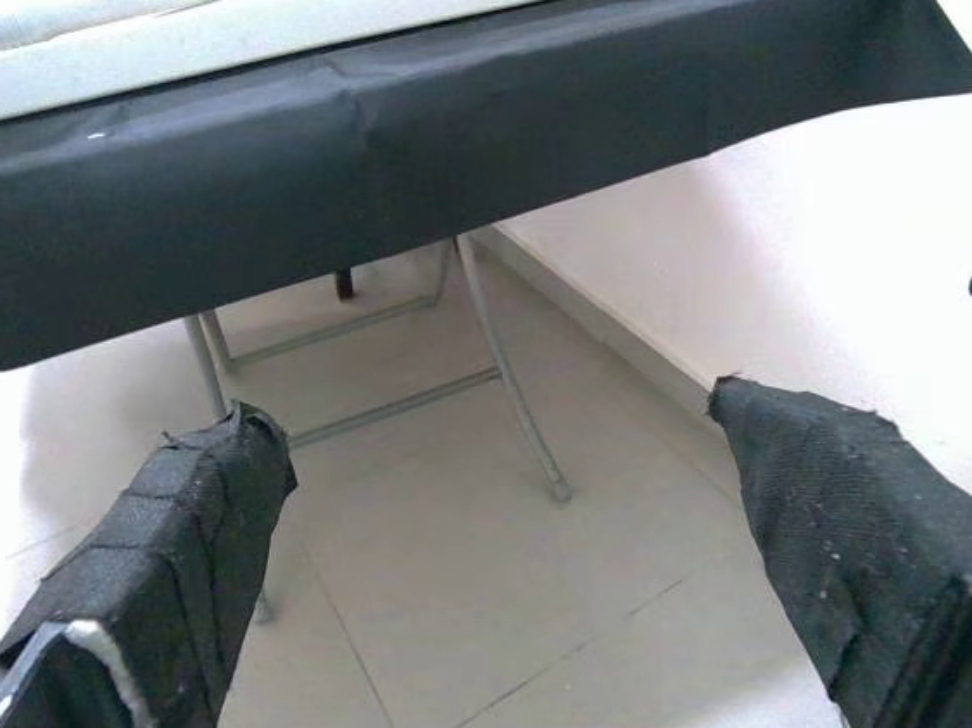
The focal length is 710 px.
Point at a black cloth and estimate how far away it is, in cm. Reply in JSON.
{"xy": [90, 223], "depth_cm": 42.8}
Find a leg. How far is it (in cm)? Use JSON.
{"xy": [558, 487], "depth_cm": 112.4}
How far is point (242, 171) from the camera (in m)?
0.444
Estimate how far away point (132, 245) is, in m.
0.440
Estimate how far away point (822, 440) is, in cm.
8.1
